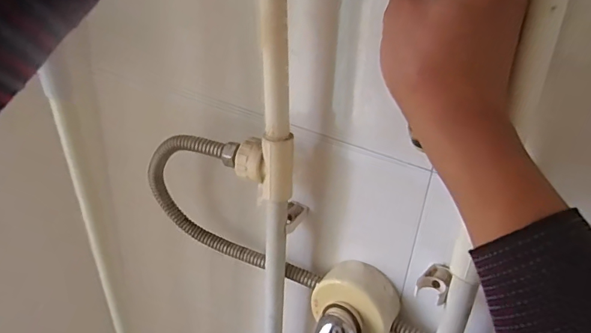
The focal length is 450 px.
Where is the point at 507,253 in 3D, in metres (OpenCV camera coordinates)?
(0.106, 0.044, 0.227)

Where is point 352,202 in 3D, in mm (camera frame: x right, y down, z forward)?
(54, 34, 427)

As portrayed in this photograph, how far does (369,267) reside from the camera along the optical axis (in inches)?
17.05

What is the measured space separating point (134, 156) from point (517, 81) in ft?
1.570

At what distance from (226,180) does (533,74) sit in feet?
1.123

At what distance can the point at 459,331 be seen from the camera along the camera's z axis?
1.192 feet

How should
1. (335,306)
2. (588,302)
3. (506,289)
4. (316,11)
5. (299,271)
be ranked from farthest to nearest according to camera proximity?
1. (299,271)
2. (335,306)
3. (316,11)
4. (506,289)
5. (588,302)

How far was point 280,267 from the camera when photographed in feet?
1.494

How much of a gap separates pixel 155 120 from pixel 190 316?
0.345m

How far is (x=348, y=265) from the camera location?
44.4 centimetres

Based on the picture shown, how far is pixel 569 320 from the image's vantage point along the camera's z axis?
20.7 cm

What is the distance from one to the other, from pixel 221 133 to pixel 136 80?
118 millimetres

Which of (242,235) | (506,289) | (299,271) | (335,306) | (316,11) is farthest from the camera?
(242,235)

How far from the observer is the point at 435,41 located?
0.793ft

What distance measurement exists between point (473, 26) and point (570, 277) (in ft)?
0.428

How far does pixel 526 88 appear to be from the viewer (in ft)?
0.898

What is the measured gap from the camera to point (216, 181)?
52.6cm

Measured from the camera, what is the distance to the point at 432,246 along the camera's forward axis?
39.3 centimetres

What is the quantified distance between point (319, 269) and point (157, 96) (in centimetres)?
26.6

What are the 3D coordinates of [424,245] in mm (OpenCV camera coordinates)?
(114, 69, 398)

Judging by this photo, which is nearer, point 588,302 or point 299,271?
point 588,302

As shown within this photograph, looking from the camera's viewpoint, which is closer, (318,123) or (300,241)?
(318,123)
